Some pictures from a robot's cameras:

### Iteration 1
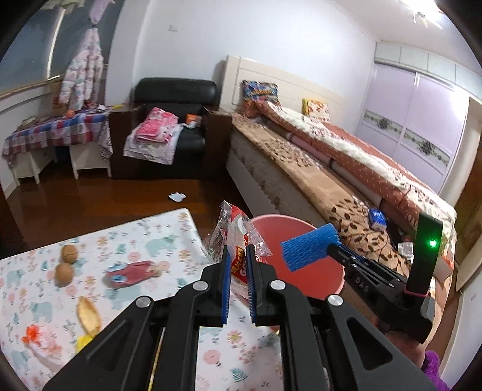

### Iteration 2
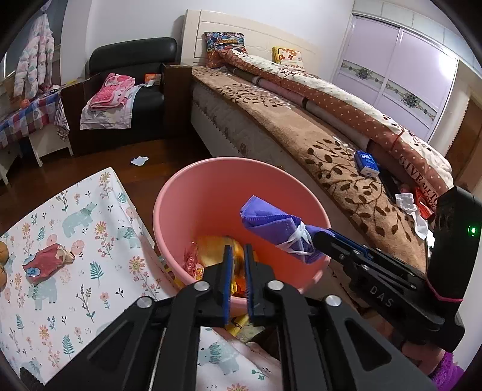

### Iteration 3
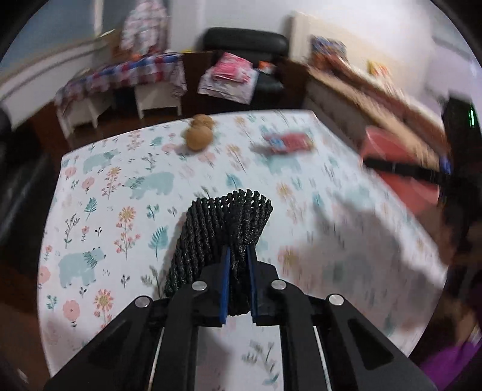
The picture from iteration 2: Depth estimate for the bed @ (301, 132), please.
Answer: It's 0.491 m away.
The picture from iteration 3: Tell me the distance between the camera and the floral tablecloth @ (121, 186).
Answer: I'd say 0.195 m.
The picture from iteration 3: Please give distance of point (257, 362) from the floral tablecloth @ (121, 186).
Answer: 0.232 m
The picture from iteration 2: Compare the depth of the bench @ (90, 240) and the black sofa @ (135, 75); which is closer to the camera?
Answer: The bench, I think.
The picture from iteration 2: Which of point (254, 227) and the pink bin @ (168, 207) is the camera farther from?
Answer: The pink bin @ (168, 207), I'd say.
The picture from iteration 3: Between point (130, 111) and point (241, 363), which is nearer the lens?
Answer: Point (241, 363) is the nearer one.
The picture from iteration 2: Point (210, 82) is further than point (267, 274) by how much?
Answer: Depth difference is 0.772 m.
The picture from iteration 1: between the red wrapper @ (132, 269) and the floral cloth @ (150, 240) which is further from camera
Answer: The floral cloth, by depth.
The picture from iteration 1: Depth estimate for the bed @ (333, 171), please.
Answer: The depth is 0.816 m.
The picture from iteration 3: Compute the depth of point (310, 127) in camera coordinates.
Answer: The depth is 0.338 m.
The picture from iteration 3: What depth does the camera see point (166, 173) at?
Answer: Close to 0.215 m.
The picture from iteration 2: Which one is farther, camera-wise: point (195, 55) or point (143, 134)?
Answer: Point (195, 55), I'd say.
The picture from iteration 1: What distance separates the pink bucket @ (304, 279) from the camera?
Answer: The depth is 0.419 m.
